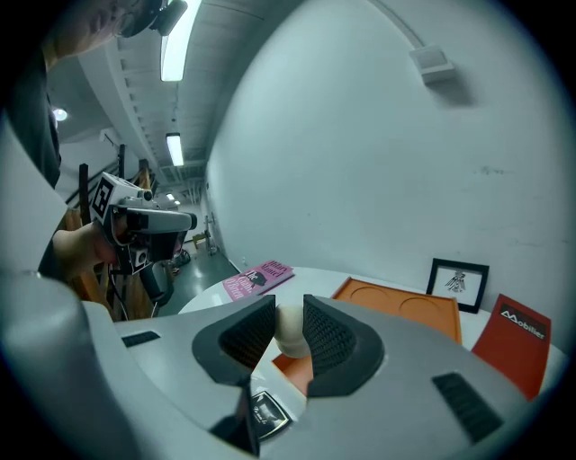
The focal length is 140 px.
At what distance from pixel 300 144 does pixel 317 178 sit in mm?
176

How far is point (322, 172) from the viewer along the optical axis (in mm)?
470

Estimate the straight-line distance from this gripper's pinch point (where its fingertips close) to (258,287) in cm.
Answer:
35.9

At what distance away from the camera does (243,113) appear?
2.814 ft

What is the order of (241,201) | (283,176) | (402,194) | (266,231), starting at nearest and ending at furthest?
(402,194) → (283,176) → (266,231) → (241,201)

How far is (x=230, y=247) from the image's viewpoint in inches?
86.95

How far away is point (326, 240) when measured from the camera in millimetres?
533

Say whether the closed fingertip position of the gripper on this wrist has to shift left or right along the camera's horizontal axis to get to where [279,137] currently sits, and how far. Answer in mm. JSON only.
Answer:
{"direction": "left", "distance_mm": 34}

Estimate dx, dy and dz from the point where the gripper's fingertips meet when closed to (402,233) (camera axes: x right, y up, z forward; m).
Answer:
(0.317, 0.043, 0.196)

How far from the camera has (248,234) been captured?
1.29 metres

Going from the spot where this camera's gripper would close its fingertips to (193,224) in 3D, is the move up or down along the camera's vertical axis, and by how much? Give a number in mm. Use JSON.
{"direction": "up", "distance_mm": 61}

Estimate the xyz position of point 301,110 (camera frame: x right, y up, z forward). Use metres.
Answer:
(0.059, 0.494, 0.454)

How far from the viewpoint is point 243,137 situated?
3.071 feet

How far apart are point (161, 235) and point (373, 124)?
542 millimetres

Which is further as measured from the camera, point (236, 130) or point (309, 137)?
point (236, 130)

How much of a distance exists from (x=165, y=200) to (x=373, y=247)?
18.594 feet

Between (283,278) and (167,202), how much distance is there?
17.741 ft

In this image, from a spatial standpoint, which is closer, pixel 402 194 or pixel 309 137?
pixel 402 194

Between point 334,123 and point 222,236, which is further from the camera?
point 222,236

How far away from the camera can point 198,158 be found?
106.35 inches

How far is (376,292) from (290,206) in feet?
1.73

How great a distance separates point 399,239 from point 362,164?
238mm

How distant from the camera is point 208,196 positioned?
3.25 meters

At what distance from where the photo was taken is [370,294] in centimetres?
25.1

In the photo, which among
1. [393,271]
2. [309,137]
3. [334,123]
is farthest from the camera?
[309,137]

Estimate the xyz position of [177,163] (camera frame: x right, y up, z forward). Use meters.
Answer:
(-2.320, 1.388, 2.252)

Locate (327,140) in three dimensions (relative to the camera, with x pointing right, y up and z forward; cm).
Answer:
(13.8, 31.1, 41.7)
